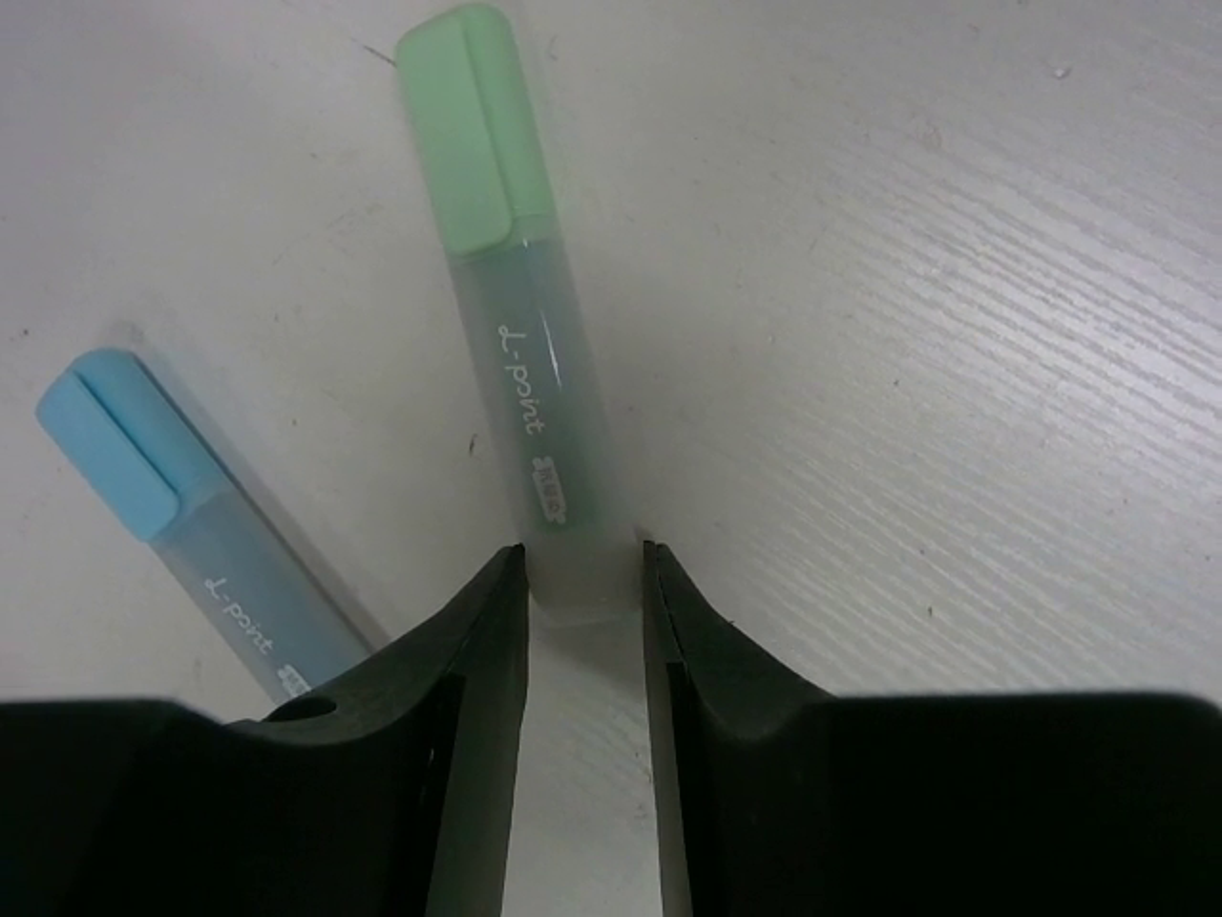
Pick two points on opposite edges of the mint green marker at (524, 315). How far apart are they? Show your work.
Physical size: about 2.3 cm
Endpoints: (465, 331), (578, 301)
Apparent size = sqrt((578 - 465)^2 + (331 - 301)^2) = 117 px
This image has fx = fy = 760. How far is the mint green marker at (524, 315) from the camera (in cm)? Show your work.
Depth = focal length * physical size / apparent size = 760 * 2.3 / 117 = 14.9 cm
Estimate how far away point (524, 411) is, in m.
0.146
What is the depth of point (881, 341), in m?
0.140
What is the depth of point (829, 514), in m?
0.146
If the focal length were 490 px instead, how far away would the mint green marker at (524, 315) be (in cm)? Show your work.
Depth = focal length * physical size / apparent size = 490 * 2.3 / 117 = 9.6 cm
